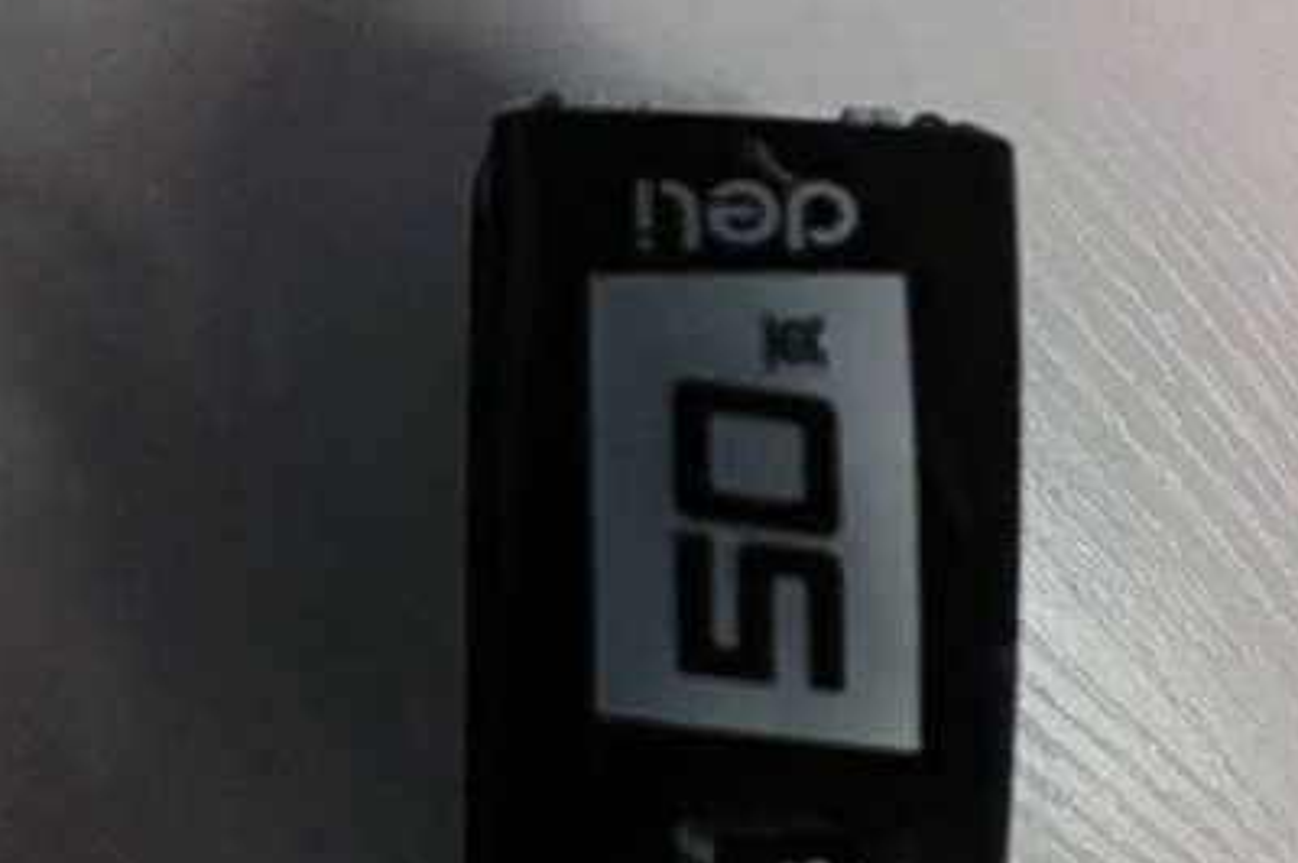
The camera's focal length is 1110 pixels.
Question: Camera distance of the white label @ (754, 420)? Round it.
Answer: Roughly 6 centimetres from the viewpoint.

